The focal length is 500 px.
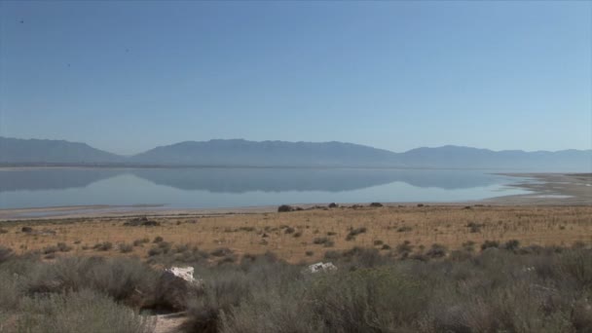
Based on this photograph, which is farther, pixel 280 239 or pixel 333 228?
pixel 333 228

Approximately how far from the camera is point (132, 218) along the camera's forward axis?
125ft

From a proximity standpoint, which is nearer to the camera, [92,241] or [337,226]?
[92,241]

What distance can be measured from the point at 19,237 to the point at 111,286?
1872cm

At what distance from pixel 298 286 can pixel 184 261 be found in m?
9.58

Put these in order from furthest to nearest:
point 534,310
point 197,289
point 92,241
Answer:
point 92,241 > point 197,289 > point 534,310

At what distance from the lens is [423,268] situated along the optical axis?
9.80 m

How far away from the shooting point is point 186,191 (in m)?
75.8

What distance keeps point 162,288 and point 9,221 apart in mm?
33437

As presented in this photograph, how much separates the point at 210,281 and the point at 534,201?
5415 cm

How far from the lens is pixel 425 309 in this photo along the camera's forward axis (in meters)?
5.45

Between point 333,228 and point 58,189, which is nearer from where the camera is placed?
point 333,228

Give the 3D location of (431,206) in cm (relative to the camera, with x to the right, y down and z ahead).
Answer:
(1214, 361, 4462)

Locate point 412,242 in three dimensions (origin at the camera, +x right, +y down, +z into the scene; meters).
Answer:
(4.75, 3.12, 20.36)

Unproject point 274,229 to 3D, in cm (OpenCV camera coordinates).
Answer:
(-117, 334, 2658)

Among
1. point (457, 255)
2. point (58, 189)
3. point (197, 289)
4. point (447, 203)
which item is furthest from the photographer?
point (58, 189)

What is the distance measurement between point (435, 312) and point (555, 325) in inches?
55.0

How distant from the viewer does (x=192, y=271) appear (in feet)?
30.8

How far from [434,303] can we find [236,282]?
3.38m

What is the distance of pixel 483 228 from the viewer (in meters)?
24.9

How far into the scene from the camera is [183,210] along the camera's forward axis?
1853 inches

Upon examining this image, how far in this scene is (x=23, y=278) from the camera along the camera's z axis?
8500 mm

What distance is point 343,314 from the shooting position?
523cm
